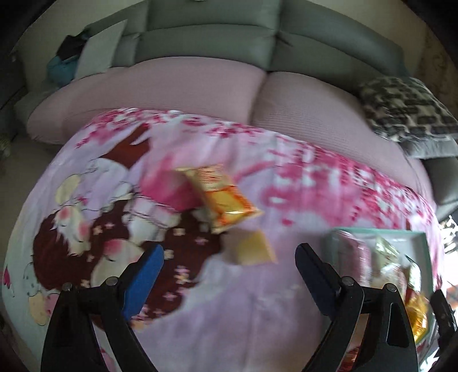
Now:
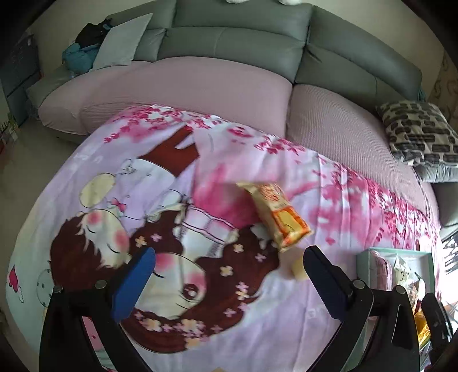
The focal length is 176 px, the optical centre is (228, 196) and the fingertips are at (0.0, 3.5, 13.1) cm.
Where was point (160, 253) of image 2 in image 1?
[111, 239]
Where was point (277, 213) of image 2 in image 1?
[212, 193]
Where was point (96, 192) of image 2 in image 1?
[66, 191]
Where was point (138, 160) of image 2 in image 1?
[100, 159]
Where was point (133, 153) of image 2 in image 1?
[96, 154]
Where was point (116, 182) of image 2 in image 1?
[81, 180]
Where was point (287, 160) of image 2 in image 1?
[239, 143]
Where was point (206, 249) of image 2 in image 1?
[150, 233]
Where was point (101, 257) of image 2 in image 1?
[68, 247]
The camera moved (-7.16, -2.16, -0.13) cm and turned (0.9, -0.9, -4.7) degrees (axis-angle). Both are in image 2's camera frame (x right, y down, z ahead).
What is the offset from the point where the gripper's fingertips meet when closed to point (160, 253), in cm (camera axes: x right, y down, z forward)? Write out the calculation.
Match in image 1: (111, 239)
Lens distortion: too large to triangulate
Depth: about 19.0 cm
Right of the camera: about -8.1 cm
Down from the camera: about 6.8 cm
Offset = (right, down, depth) - fingertips = (-8.1, 6.8, 19.0) - (0.0, 3.5, 13.1) = (-8.1, 3.3, 5.9) cm
Would the fingertips close on that exact spot? no
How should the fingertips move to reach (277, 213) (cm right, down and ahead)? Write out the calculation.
Match in image 1: (212, 193)
Lens distortion: small
With the camera's turn undone = (212, 193) rotated by (-0.9, 0.9, 4.7) degrees = (215, 195)
Disparity in x = 215 - 277 = -62 px
Pixels from centre = 215 - 228 = -13 px
Depth = (focal length * move right - pixels from centre * move ahead) / disparity = (176 * (-7.16) - (-13) * (-0.13)) / (-62) = (-1260.16 - 1.69) / (-62) = -1261.85 / (-62) = 20.4 cm
Right of the camera: about 5.9 cm
Down from the camera: about 2.0 cm
Offset = (right, down, depth) - fingertips = (5.9, 2.0, 20.4) - (0.0, 3.5, 13.1) = (5.9, -1.5, 7.3) cm
Would the fingertips close on that exact spot? no
